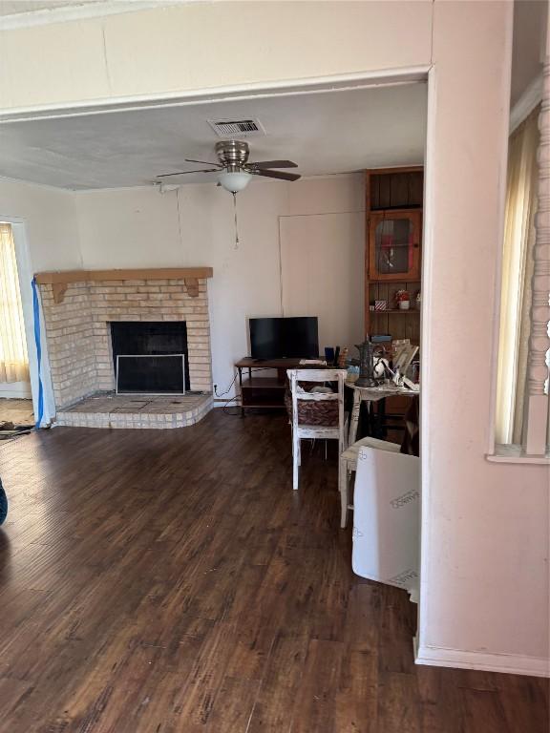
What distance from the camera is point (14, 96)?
2053 millimetres

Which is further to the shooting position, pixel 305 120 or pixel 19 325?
pixel 19 325

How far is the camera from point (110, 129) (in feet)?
10.4

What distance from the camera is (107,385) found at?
6.08 m

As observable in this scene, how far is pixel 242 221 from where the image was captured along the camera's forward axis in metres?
5.47

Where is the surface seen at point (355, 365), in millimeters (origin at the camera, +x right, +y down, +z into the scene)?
(616, -11, 3807)

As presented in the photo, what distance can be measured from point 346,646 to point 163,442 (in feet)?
9.90

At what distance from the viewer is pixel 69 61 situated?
1.98 meters

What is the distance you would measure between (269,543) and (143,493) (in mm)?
1199

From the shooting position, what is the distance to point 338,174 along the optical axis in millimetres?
5141

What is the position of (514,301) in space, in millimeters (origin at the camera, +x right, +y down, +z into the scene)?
(1378, -377, 2875)

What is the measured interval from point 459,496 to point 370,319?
339cm

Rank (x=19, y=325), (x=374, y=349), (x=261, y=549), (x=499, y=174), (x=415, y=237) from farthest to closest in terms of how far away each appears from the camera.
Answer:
(x=19, y=325) → (x=415, y=237) → (x=374, y=349) → (x=261, y=549) → (x=499, y=174)

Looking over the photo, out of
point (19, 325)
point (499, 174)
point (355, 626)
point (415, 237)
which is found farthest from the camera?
point (19, 325)

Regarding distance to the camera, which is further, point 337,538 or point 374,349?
point 374,349

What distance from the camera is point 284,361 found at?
17.6 ft

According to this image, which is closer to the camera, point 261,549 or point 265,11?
point 265,11

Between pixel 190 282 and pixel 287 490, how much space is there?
2.81 meters

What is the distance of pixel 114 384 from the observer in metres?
6.08

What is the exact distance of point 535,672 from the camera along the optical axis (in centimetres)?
195

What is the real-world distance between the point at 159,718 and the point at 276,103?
2.88m

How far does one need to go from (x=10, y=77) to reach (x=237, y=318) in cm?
376

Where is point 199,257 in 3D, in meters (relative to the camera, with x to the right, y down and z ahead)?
(-0.86, -1.23, 5.63)
